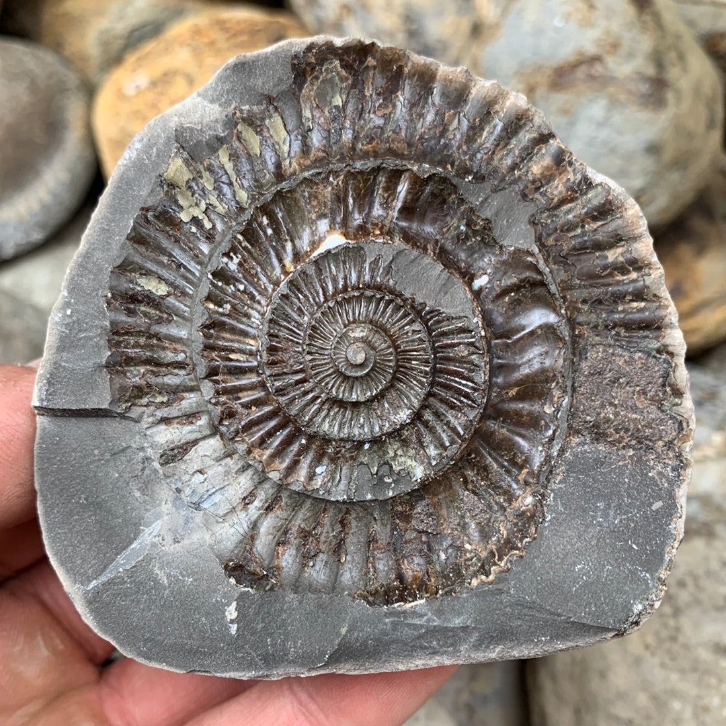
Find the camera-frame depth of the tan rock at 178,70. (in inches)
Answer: 6.9 inches
